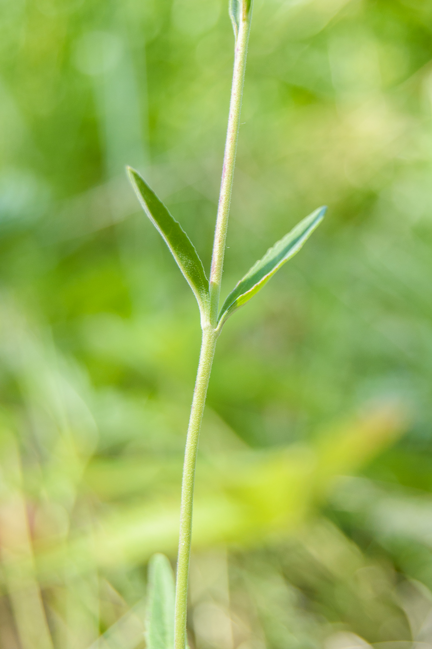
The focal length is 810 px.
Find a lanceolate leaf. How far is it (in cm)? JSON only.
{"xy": [173, 239], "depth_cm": 16.6}
